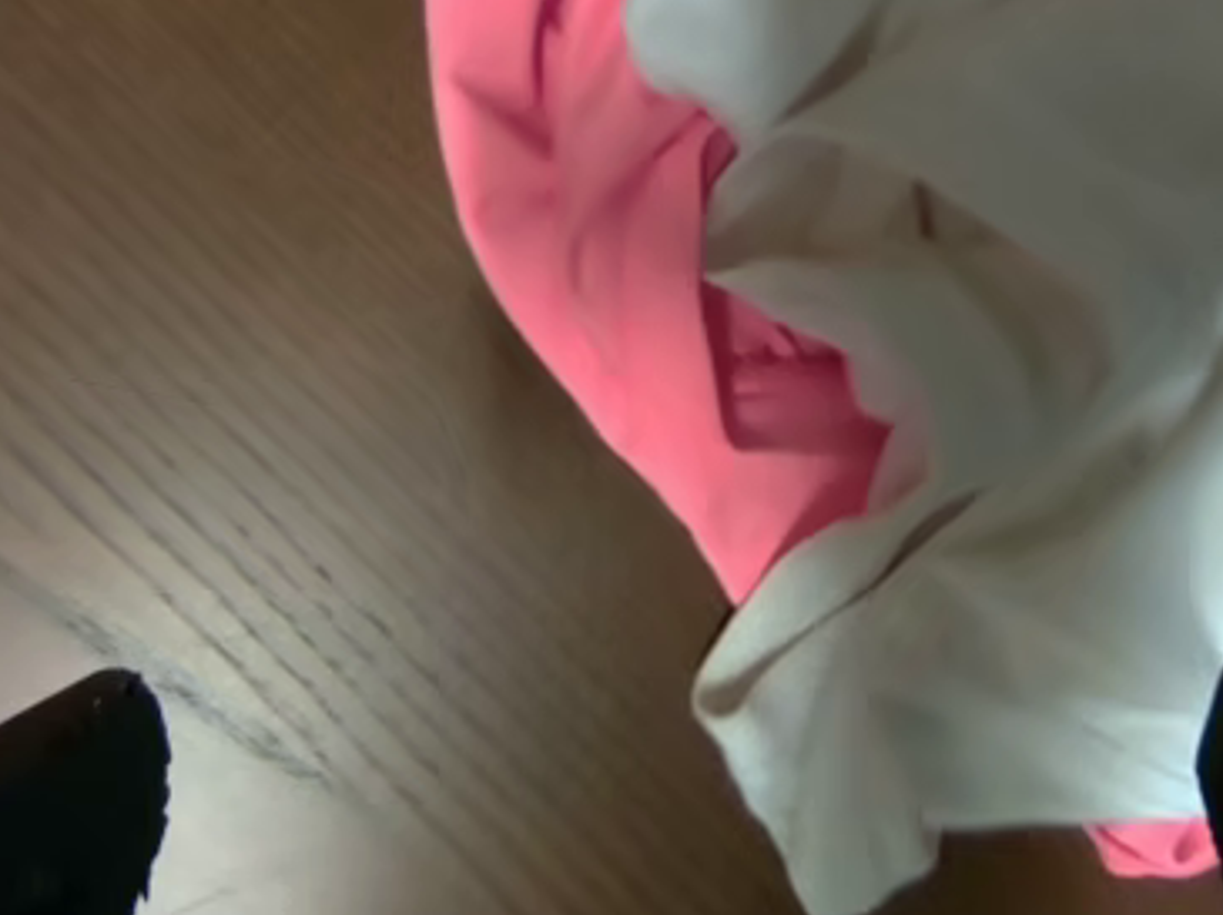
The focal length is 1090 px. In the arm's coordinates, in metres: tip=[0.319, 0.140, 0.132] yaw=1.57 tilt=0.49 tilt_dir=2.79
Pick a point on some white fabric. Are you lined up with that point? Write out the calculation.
White fabric: at (1194, 35)
Spot straight below the gripper: (536, 493)
Gap right in the picture ~ 0.096 m
Gap up in the picture ~ 0.082 m
Picture right, in the arm's axes = (cos(yaw), sin(yaw)) = (cos(1.57), sin(1.57)) = (0.001, 1.000)
Picture up, in the arm's axes = (-sin(yaw), cos(yaw)) = (-1.000, 0.001)
Move = gap right * picture right + gap up * picture up = 0.096 * (0.001, 1.000) + 0.082 * (-1.000, 0.001) = (-0.082, 0.096) m
Goal = tip + move = (0.319, 0.140) + (-0.082, 0.096) = (0.237, 0.236) m
Length of the move = sqrt((-0.082)**2 + 0.096**2) = 0.126 m
Lined up (within 0.02 m)? 0.126 >= 0.02, so no
